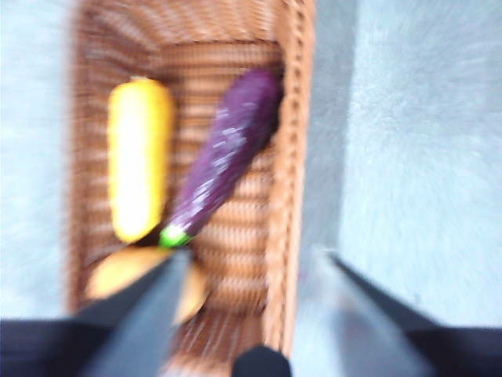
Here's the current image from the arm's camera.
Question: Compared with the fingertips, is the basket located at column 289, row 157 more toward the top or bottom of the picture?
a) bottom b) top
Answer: b

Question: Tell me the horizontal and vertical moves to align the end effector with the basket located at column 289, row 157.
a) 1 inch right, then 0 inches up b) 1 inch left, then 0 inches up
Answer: a

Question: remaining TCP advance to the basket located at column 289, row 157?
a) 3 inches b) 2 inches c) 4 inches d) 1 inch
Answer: c

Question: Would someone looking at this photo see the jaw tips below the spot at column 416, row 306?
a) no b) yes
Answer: a

